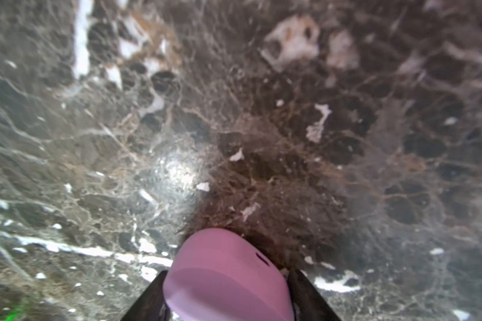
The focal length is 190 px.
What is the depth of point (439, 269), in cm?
8.2
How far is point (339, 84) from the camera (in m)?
0.062
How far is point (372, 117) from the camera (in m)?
0.064
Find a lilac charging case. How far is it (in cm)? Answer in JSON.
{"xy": [225, 290], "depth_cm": 7.1}
